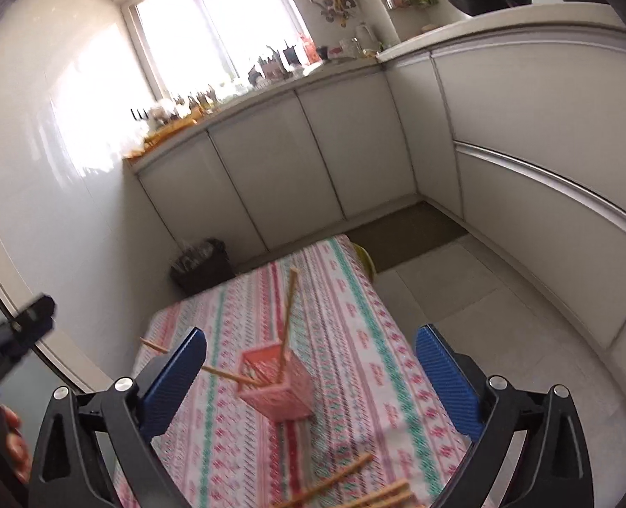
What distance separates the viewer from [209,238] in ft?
3.708

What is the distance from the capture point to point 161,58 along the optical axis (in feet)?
3.806

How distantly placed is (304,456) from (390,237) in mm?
989

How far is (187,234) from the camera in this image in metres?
1.131

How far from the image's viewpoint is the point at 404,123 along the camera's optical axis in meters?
0.993

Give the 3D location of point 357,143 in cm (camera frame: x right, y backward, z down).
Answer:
(19.4, -104.8, -47.7)

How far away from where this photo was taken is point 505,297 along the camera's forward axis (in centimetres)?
63.3

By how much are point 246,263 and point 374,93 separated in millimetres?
991

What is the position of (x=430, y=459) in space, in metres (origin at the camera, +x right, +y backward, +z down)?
(0.131, -0.201, 0.228)

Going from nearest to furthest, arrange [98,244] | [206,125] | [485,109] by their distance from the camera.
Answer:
[485,109] → [98,244] → [206,125]

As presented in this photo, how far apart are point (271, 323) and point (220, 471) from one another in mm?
297

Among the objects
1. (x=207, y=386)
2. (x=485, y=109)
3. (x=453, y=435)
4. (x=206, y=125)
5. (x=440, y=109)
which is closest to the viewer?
(x=453, y=435)

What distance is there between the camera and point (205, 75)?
4.247 feet

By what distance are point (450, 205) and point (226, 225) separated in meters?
0.972

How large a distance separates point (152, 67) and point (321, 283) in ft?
5.990

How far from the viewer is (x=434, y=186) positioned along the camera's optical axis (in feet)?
3.289

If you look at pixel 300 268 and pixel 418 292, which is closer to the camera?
pixel 300 268

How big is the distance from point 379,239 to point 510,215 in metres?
0.615

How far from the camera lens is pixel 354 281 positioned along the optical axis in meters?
0.503

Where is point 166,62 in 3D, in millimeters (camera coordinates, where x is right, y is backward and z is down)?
(-981, -1183, -1292)

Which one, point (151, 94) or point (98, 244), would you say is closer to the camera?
point (98, 244)

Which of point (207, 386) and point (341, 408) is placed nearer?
point (341, 408)

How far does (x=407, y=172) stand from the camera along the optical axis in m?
1.148
